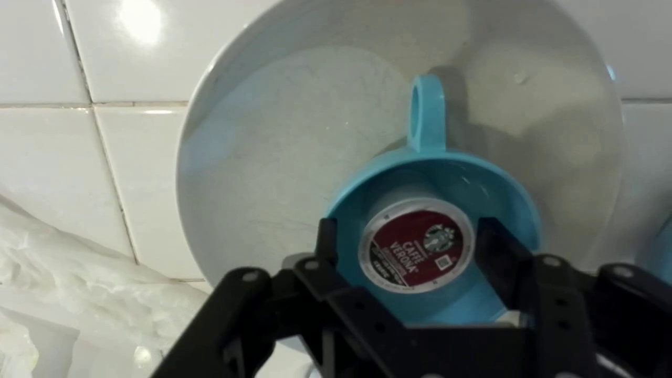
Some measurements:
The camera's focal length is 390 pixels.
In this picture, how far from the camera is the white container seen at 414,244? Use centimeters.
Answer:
It's 16.0 cm away.
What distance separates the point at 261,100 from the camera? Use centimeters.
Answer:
The point at 261,100 sits about 17.9 cm away.
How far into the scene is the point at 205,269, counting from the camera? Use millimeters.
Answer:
It's 205 mm away.
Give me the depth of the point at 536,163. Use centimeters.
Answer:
Its depth is about 20.2 cm.
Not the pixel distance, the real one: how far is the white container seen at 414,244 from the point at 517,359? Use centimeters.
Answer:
It's about 7.7 cm.
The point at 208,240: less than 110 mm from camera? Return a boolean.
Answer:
false
